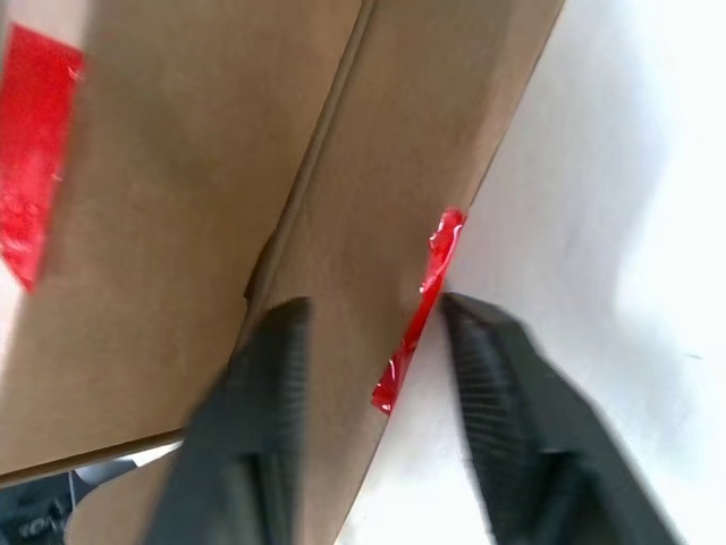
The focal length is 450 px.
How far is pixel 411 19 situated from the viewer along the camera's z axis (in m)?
0.10

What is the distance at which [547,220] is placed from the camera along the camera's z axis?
0.10 m

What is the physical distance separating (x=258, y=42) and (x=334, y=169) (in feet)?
0.10

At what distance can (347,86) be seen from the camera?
0.329 ft

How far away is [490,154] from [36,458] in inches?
4.20

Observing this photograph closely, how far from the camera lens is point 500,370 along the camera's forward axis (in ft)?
0.23

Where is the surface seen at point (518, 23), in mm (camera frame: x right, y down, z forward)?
(33, -51, 91)

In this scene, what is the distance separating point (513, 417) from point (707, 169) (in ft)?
0.21

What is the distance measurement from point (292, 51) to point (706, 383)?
10.4cm

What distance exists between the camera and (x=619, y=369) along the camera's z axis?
3.59 inches

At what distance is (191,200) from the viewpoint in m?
0.08

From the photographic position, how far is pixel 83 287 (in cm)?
7.4

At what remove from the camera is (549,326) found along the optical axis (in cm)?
9.6

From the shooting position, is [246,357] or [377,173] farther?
[377,173]

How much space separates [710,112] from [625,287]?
36mm

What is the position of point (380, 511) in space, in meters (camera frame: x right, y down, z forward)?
(0.006, 0.059, 0.108)

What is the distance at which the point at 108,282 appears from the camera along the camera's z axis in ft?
0.25

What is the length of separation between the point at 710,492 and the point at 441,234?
2.82 inches

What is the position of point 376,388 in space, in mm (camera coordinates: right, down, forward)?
(4, 27, 99)
